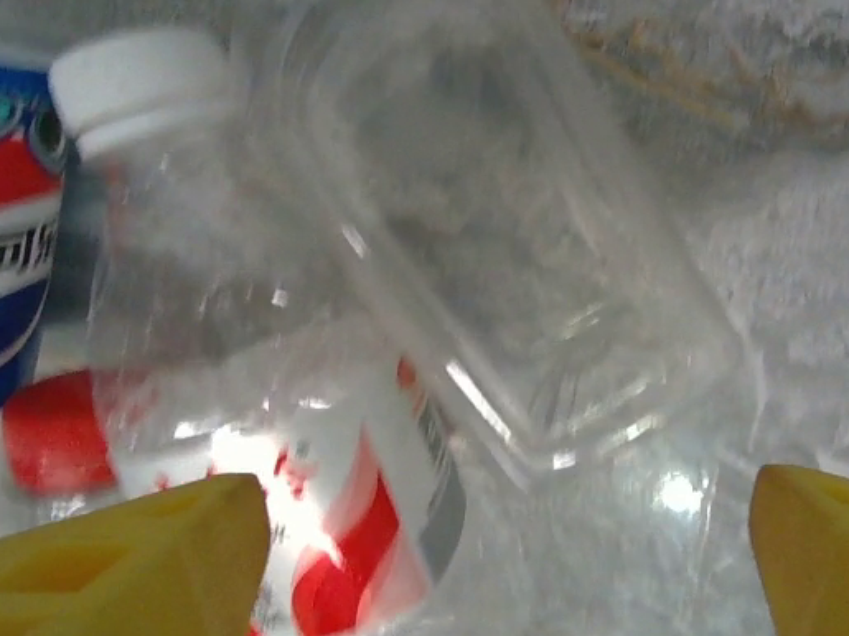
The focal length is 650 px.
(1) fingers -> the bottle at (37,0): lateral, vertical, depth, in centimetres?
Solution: 11.3 to the left, 6.3 up, 9.6 forward
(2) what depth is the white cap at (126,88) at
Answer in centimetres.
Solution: 11.5
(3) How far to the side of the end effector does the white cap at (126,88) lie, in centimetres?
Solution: 6.9 to the left
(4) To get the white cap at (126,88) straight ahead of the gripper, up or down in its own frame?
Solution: up
